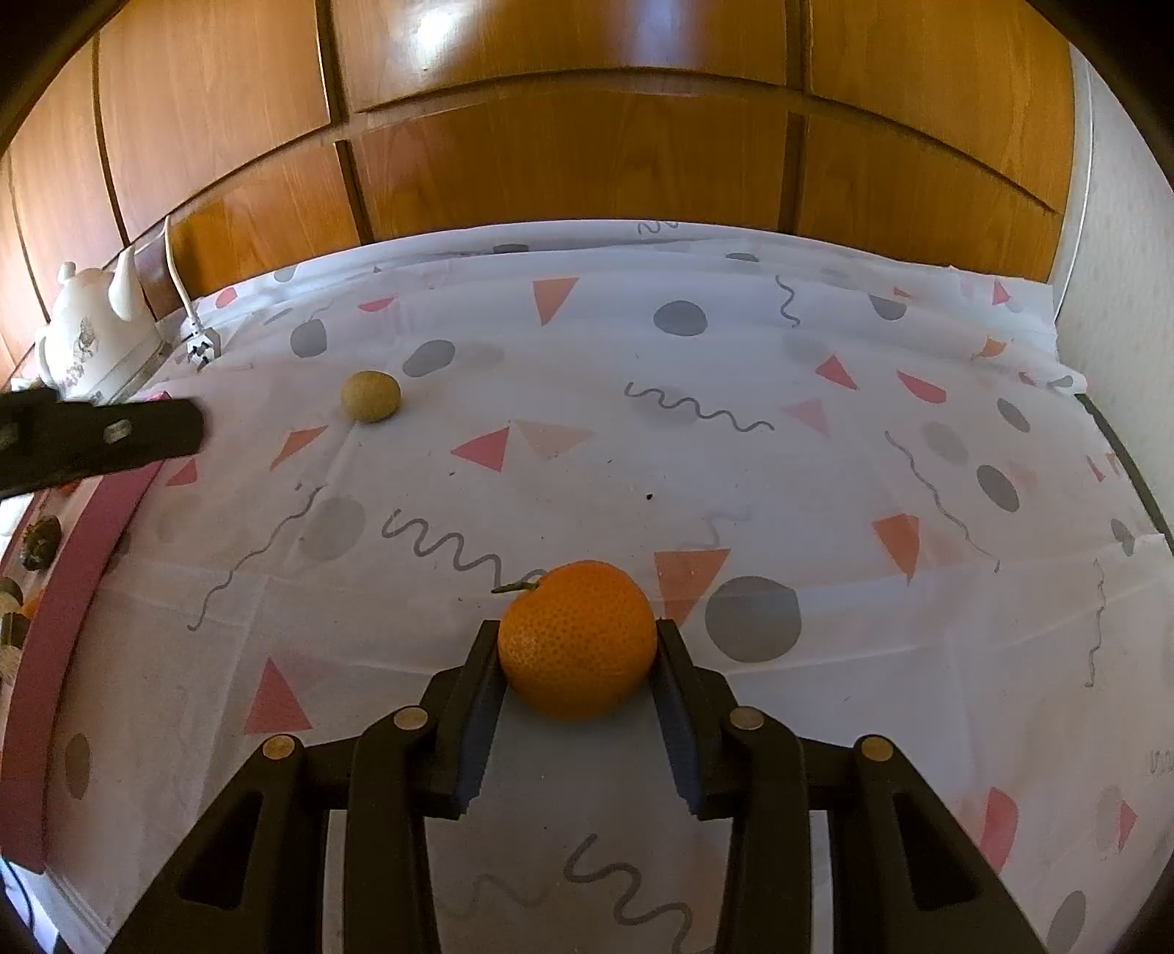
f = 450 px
To get the yellow fruit located at (368,392) more centred, should the arm rotate the camera a bit right?
No.
If the gripper always grabs whichever remaining object is closest to the camera, would it grab the yellow fruit located at (368,392) later than the orange located at (577,641)?
Yes.
If the camera focused exactly on the yellow fruit located at (368,392), would the orange located at (577,641) be blurred because it lies in front of the focus or behind the focus?
In front of the focus.
